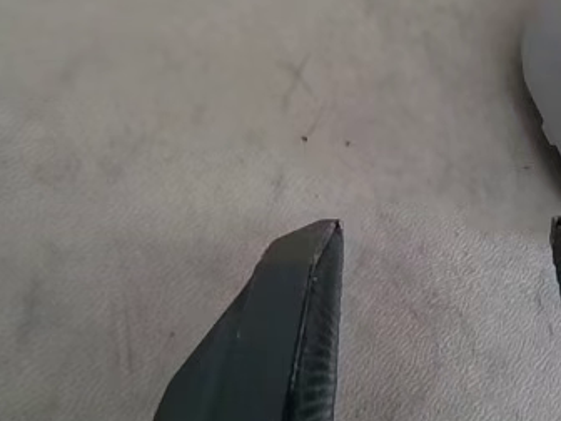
Which is the more faraway one, point [495, 144] or point [288, 321]?
(A) point [495, 144]
(B) point [288, 321]
Answer:
(A) point [495, 144]
Which one's nearer, point [276, 314] or point [42, 194]?
(A) point [276, 314]
(B) point [42, 194]
Answer:
(A) point [276, 314]
Between point [421, 50] and point [359, 375], which is further from where the shot was taken?
(A) point [421, 50]
(B) point [359, 375]
Answer:
(A) point [421, 50]
In the actual world, point [556, 55] is how far from point [359, 375]?
(A) 8.4 centimeters
(B) 4.8 centimeters
(C) 14.7 centimeters
Answer:
(A) 8.4 centimeters
Q: distance between point [276, 314] and point [288, 321]?
Answer:
0.3 centimeters
